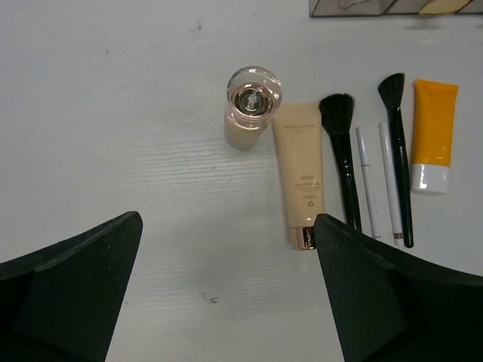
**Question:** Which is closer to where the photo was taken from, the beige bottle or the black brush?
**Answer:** the beige bottle

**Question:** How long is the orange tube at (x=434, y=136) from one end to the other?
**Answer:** around 11.7 centimetres

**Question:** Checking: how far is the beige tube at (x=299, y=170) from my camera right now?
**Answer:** around 27.4 centimetres

